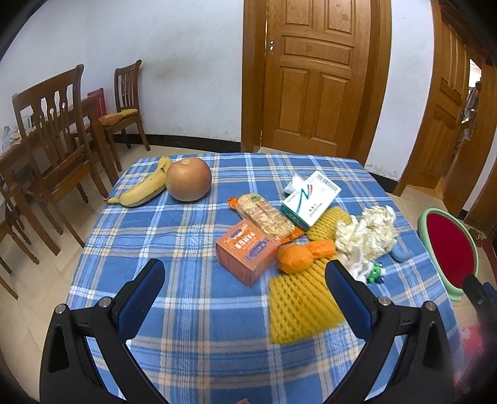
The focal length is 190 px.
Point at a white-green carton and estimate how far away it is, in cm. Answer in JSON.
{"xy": [311, 197], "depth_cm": 24.6}
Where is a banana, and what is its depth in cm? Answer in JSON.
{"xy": [143, 191], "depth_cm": 26.9}
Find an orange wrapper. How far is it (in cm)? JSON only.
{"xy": [301, 256], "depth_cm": 17.3}
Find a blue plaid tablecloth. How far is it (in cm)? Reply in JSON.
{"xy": [186, 236], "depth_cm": 23.9}
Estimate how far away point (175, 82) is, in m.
1.24
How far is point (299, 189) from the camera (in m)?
0.25
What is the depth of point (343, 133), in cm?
131.1
